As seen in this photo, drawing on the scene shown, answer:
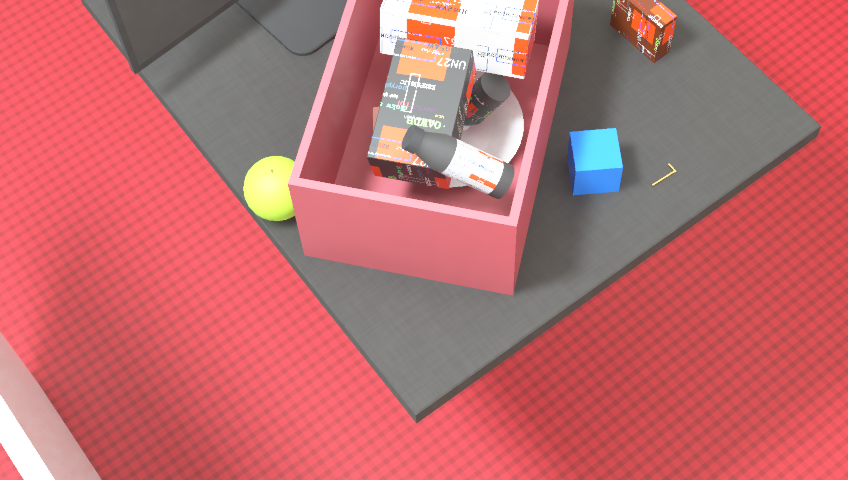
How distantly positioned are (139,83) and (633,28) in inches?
56.89

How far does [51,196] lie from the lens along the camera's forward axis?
9.149ft

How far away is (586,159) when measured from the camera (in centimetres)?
165.2

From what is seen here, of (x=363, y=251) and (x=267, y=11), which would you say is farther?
(x=267, y=11)

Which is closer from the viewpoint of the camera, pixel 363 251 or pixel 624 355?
pixel 363 251

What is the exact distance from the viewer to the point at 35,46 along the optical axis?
9.755 feet

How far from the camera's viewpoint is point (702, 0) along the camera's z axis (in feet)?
9.749

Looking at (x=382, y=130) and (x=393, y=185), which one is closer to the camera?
(x=382, y=130)

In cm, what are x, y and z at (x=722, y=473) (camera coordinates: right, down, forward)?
(53.9, 42.2, 246.0)

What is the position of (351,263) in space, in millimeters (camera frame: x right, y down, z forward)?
(-88, 29, 1657)

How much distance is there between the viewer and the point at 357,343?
63.55 inches

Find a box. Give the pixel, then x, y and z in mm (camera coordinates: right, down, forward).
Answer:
(466, 28), at (51, -252, 1619)

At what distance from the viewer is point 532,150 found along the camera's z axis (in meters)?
1.528

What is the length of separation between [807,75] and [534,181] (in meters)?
1.437

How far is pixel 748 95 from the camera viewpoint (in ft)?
5.766

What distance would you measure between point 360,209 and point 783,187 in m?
1.449

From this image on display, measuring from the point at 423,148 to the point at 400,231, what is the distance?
0.349 ft

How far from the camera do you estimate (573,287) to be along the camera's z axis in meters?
1.634
